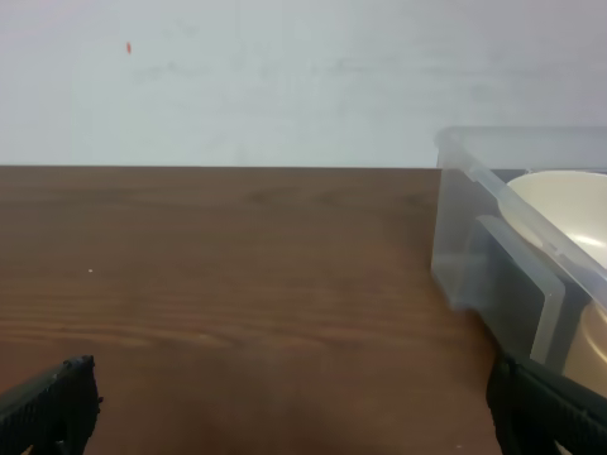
Input: From this vantage point, how far off is the spot at (x=295, y=119), in m?
Output: 0.580
Input: Find which of the spot at (x=371, y=202) and the spot at (x=486, y=252) lies farther from the camera.
Output: spot at (x=371, y=202)
Input: Camera distance of the spot at (x=355, y=357), in m?
Output: 0.317
Input: What's the camera depth reading for the spot at (x=301, y=22), in m?
Output: 0.514
Input: How far are the spot at (x=301, y=22) and the spot at (x=355, y=357) from each other, in m?
Output: 0.411
Input: what is distance of the spot at (x=8, y=305) to the camera
Answer in m.
Output: 0.345
